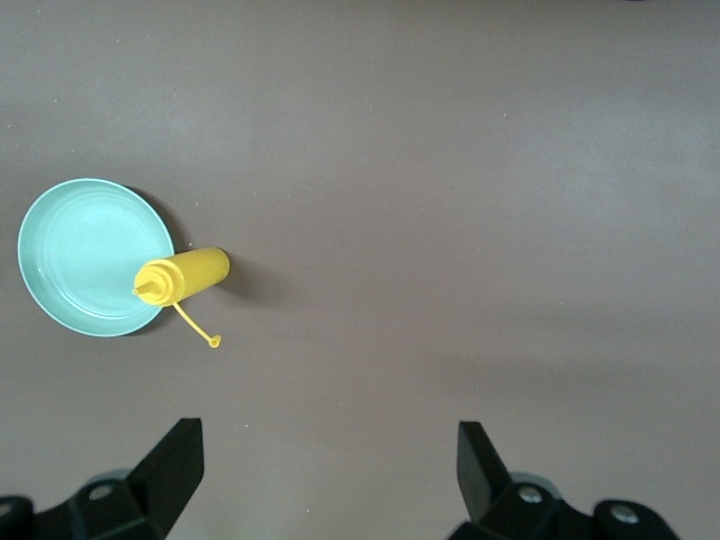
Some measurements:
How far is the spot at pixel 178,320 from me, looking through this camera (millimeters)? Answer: 569 mm
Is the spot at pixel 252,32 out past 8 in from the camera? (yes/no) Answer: yes
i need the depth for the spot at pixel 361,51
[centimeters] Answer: 50.5 cm
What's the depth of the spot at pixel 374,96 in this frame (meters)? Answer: 0.513 m
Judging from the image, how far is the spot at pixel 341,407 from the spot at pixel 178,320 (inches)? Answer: 9.6 in
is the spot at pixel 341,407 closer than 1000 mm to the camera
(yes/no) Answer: yes
